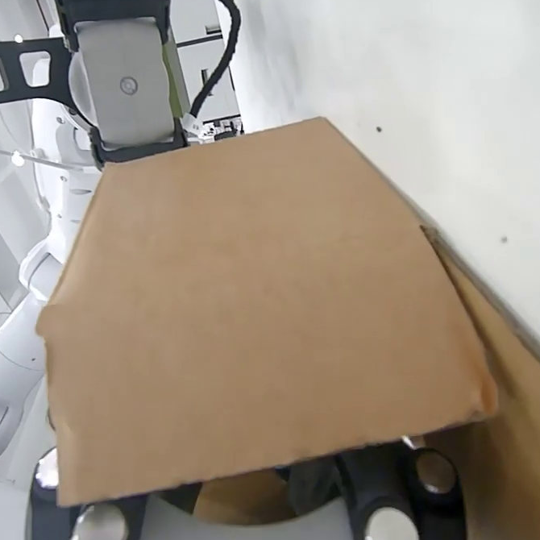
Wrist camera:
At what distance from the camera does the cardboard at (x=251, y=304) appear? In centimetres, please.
6.5

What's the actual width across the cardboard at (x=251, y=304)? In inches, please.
2.7

